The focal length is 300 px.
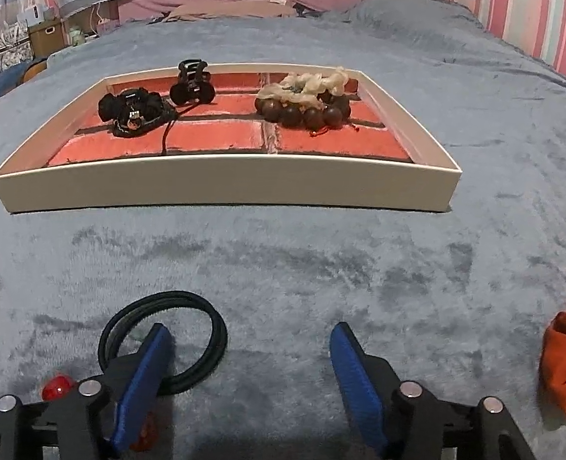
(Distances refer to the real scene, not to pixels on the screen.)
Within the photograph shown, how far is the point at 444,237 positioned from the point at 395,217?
3.5cm

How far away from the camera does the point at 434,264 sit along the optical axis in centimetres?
15.9

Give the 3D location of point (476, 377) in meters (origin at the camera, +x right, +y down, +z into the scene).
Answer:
(0.094, 0.066, 0.110)

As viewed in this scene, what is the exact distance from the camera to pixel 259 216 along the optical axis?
0.567 feet

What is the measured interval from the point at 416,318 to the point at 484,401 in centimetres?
7.0

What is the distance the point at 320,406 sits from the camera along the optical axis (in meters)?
0.102

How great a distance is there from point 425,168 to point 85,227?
0.209 meters

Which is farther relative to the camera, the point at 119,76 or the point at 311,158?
the point at 119,76

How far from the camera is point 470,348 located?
0.397ft

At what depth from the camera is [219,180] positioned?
6.53 inches

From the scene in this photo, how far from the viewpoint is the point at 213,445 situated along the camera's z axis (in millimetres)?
86

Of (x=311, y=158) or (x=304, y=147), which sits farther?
(x=304, y=147)

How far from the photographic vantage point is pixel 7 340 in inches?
3.84

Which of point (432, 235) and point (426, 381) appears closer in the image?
point (426, 381)

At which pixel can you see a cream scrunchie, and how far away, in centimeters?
(311, 82), 24.4 centimeters

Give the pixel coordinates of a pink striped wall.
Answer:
(544,12)

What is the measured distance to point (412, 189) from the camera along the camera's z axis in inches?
7.04

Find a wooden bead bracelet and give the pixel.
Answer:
(307, 111)

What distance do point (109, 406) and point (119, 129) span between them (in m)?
0.255

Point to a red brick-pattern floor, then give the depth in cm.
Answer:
[215, 137], 24.4 cm

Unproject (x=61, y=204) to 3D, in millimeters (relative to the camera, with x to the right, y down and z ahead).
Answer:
(-147, -20, 166)

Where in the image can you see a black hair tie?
(197, 333)
